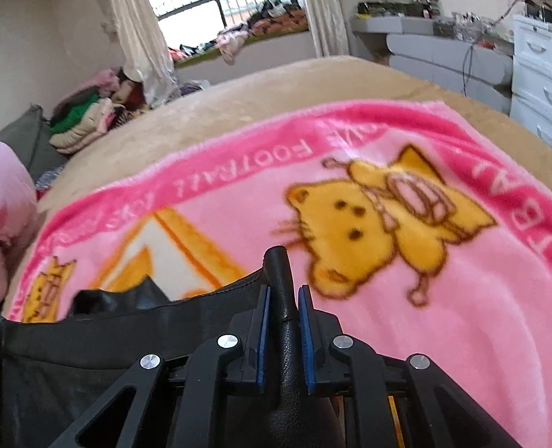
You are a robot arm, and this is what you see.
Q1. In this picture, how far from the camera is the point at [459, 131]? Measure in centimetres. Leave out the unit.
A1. 28.3

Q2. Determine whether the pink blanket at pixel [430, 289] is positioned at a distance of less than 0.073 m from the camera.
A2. no

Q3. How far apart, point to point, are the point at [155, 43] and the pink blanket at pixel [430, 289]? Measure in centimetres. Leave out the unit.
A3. 263.0

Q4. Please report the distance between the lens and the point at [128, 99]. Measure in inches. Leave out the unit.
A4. 64.8

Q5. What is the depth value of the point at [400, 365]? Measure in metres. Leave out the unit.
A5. 0.063

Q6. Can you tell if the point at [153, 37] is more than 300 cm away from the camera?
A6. no

